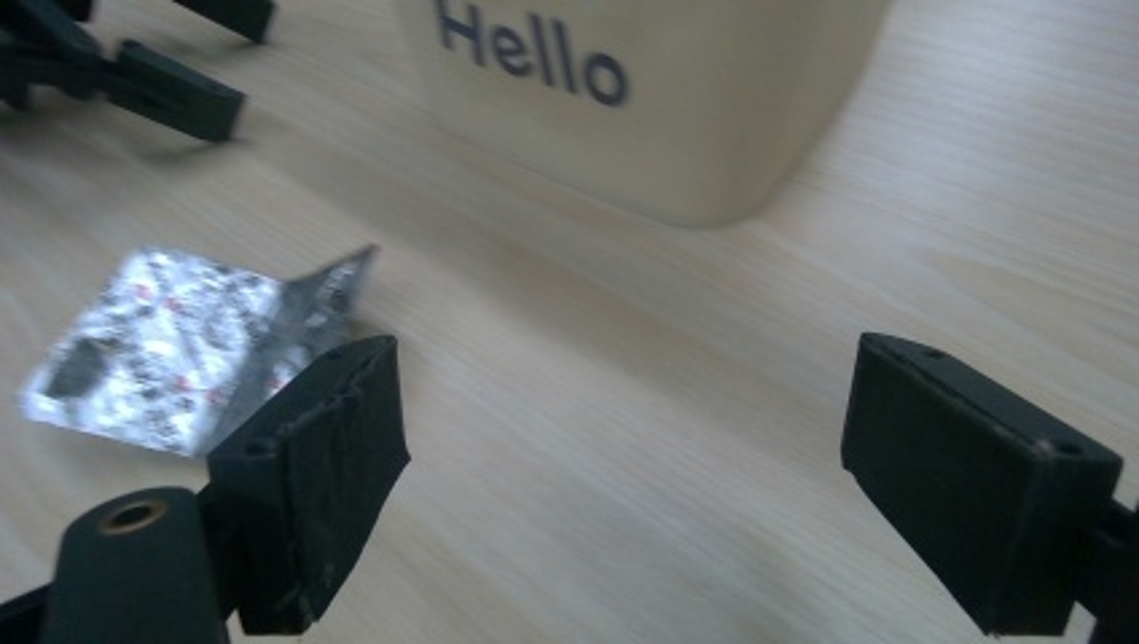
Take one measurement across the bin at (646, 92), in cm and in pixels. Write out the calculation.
Actual size ≈ 15.0 cm
Edges: (433, 114), (839, 114)
Size in pixels = 839 − 433 = 406 px
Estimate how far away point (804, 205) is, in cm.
19.1
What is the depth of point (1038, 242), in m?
0.175
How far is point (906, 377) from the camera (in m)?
0.081
